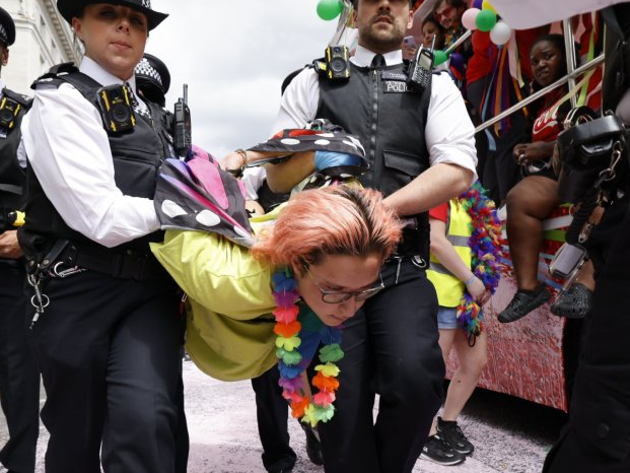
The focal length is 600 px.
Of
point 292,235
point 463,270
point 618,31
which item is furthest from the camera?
point 463,270

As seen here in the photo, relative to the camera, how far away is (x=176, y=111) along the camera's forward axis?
2.21m

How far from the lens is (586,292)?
2671mm

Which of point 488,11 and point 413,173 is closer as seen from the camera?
point 413,173

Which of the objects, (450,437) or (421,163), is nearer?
(421,163)

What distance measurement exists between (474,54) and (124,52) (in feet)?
10.0

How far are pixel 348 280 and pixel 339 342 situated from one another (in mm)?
470

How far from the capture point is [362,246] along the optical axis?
1.65 meters

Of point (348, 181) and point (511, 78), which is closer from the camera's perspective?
point (348, 181)

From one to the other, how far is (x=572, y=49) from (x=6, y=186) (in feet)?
9.45

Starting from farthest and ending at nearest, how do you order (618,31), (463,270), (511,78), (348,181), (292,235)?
(511,78), (463,270), (348,181), (292,235), (618,31)

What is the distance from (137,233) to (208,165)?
330mm

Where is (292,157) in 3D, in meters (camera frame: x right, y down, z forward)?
(-0.08, -0.29, 2.19)

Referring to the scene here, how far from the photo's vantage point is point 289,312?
173 cm

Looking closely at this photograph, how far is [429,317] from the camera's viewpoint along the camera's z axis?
228cm

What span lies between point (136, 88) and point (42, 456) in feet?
7.41

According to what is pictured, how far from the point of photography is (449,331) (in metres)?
3.36

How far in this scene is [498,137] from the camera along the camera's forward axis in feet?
14.0

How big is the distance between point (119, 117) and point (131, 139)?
3.2 inches

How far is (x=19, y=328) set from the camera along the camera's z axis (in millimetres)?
2727

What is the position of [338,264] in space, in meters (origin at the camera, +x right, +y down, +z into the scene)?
(0.06, 0.07, 1.64)

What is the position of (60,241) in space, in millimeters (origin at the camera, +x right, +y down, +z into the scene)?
(-810, 14, 1836)

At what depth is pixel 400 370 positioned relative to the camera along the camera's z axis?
2125 mm
